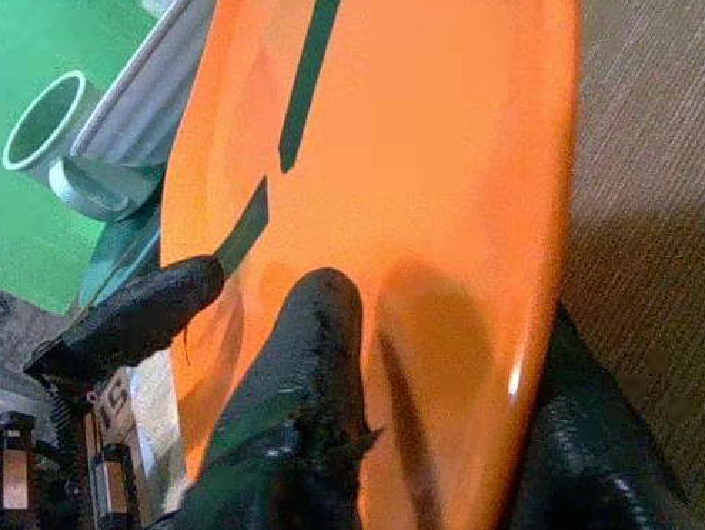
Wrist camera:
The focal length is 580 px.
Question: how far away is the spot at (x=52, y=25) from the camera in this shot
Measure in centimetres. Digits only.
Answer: 54.4

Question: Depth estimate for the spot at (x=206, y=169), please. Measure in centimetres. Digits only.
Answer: 26.3

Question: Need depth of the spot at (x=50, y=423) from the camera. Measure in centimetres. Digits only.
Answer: 19.8

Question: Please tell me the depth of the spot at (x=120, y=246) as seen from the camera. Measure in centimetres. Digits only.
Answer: 39.4

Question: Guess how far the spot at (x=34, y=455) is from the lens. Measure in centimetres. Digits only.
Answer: 19.0

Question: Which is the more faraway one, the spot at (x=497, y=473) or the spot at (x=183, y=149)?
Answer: spot at (x=183, y=149)

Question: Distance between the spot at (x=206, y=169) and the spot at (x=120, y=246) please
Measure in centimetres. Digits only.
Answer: 16.1

